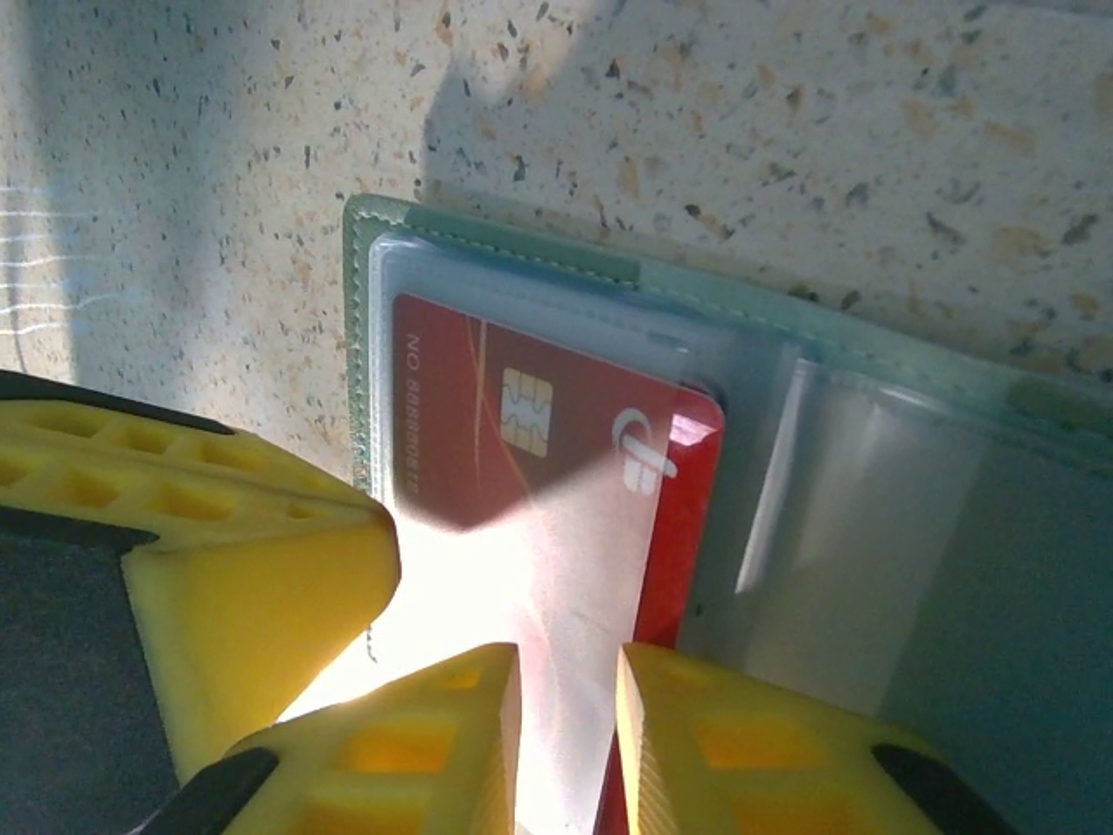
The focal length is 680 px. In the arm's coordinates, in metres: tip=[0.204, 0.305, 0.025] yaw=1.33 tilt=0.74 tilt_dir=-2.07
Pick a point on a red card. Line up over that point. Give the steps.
Red card: pixel (524, 437)
Spot straight below the gripper: (590, 661)
Offset right in the picture ≈ -0.010 m
Offset up in the picture ≈ 0.032 m
Picture right, in the arm's axes = (cos(yaw), sin(yaw)) = (cos(1.33), sin(1.33)) = (0.238, 0.971)
Picture up, in the arm's axes = (-sin(yaw), cos(yaw)) = (-0.971, 0.238)
Move = offset right · picture right + offset up · picture up = -0.010 · (0.238, 0.971) + 0.032 · (-0.971, 0.238) = (-0.033, -0.002) m
Target = tip + move = (0.204, 0.305) + (-0.033, -0.002) = (0.171, 0.303) m
Distance to move = √((-0.033)² + (-0.002)²) = 0.033 m
Lined up to begin with (within 0.02 m)? 0.033 ≥ 0.02, so no
